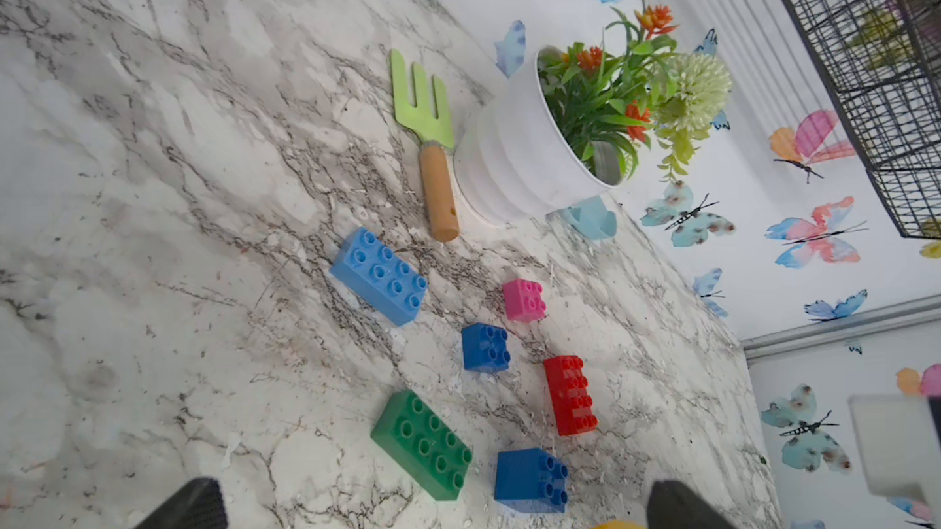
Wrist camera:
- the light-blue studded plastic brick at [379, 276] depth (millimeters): 289
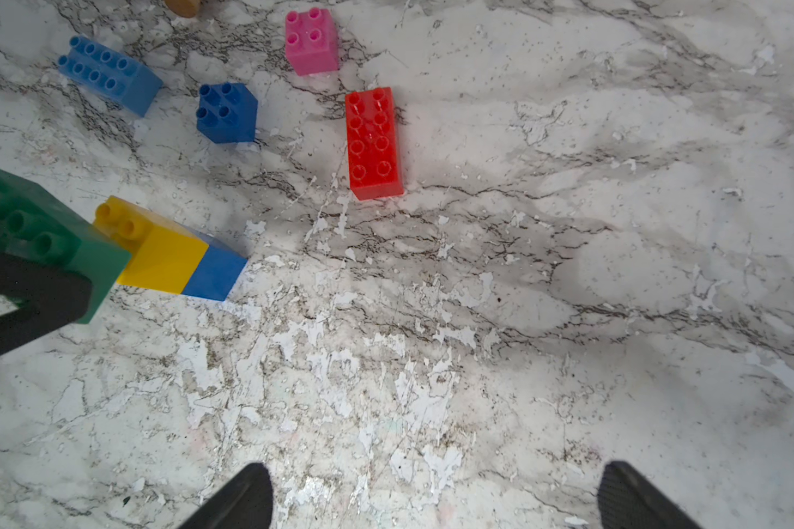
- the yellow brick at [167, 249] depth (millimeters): 183
